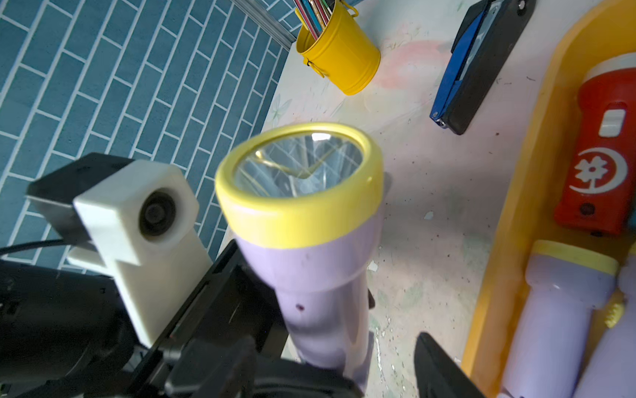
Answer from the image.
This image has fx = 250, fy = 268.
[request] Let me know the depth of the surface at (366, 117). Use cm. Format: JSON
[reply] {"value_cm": 42.5}
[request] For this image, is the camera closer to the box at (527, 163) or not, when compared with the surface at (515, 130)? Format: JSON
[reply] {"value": true}
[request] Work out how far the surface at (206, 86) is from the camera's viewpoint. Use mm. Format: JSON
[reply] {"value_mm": 713}
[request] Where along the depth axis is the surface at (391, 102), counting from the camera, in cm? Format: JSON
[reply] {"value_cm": 39.1}
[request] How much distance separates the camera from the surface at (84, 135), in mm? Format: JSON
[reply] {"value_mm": 584}
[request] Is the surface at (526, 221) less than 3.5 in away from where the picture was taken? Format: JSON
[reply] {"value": false}
